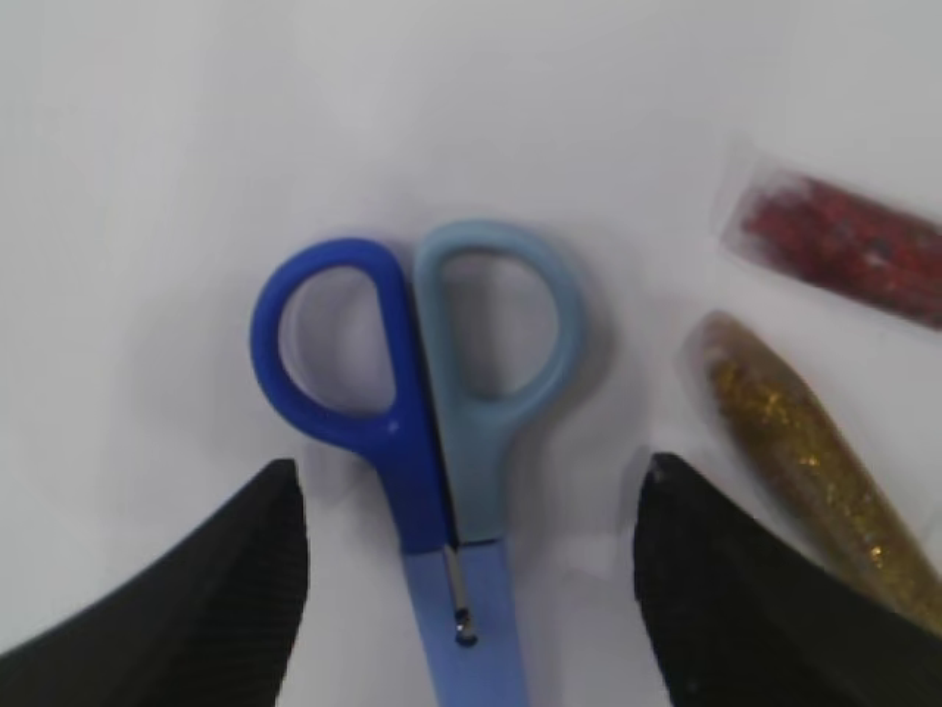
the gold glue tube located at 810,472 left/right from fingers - right: 5.3 centimeters
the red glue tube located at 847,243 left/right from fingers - right: 5.4 centimeters
